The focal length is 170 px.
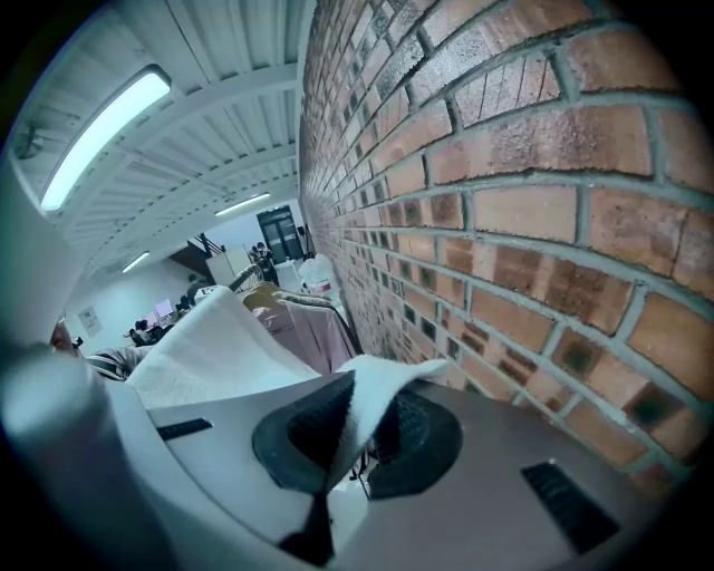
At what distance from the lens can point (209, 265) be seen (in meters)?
5.061

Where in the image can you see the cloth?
[222, 357]

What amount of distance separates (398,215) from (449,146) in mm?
170

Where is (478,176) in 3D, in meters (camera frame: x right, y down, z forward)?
(0.126, -0.123, 0.142)

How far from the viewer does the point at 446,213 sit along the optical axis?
0.207m

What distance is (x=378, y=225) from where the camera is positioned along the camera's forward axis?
16.60 inches

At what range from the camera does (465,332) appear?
246 millimetres

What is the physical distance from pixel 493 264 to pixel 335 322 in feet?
1.546

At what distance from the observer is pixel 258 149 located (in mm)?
1733

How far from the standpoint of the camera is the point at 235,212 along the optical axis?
3.276m

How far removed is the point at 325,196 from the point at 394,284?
2.689ft

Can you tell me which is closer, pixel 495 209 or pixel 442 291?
pixel 495 209

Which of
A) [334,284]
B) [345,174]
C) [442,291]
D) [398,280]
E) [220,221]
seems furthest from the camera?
[220,221]

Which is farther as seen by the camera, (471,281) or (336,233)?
(336,233)

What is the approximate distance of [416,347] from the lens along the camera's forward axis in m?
0.444

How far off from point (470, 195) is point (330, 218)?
0.963 m

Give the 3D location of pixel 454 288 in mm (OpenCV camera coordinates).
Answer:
(143, -2, 243)

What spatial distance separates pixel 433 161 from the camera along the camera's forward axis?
0.617 feet
